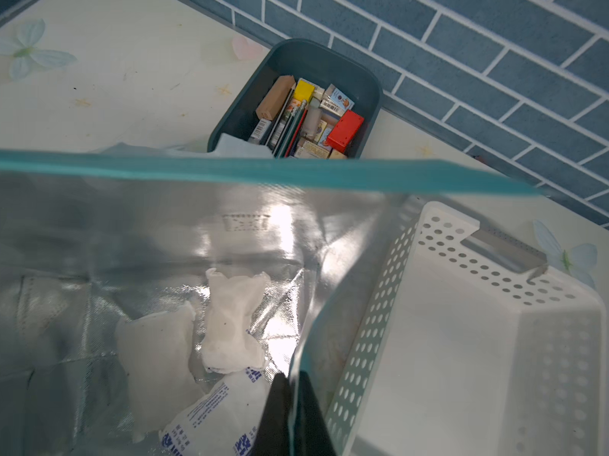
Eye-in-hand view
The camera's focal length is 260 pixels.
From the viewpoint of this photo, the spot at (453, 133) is 46.0cm away.
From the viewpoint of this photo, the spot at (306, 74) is 41.1cm away.
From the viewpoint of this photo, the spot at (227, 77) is 42.4cm away.
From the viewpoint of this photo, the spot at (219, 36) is 45.4cm away.
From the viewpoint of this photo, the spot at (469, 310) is 35.7cm away.
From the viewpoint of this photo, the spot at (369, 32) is 40.6cm away.
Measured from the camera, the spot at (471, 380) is 32.4cm away.
